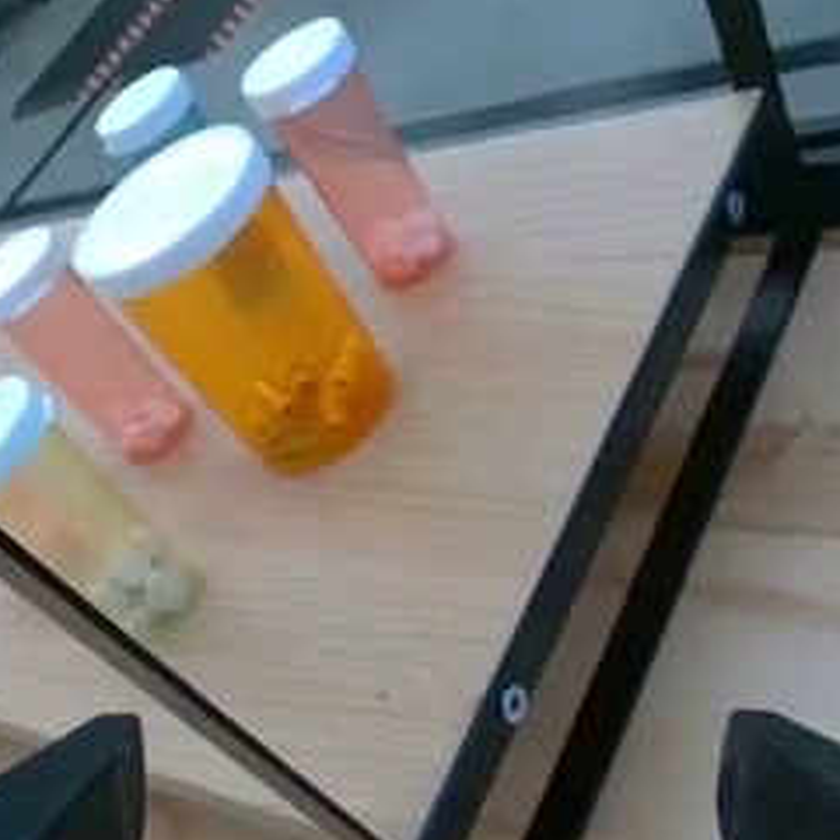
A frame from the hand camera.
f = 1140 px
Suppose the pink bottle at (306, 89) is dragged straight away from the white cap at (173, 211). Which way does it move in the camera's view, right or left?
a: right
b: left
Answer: a
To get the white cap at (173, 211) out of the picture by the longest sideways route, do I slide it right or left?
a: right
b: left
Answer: a
